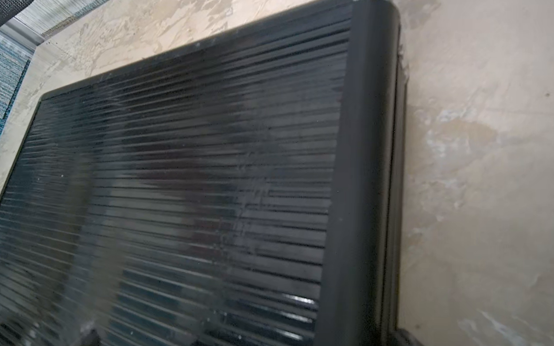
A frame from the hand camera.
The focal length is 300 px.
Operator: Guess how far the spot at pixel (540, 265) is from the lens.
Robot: Approximately 0.125 metres
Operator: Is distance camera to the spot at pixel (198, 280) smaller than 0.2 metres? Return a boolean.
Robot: True
